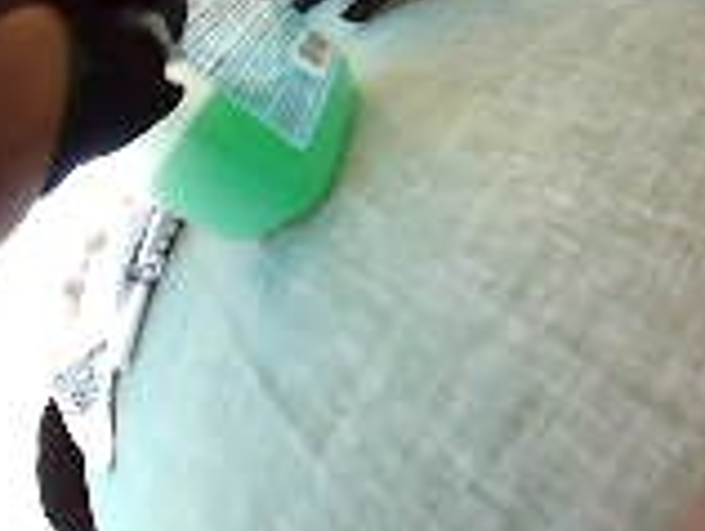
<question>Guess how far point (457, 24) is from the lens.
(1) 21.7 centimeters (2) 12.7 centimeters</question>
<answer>2</answer>
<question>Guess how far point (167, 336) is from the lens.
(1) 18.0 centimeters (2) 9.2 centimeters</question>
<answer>1</answer>
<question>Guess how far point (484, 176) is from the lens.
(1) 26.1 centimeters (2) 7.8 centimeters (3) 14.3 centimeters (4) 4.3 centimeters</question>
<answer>2</answer>
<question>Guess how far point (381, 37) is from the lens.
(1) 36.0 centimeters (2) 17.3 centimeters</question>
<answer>2</answer>
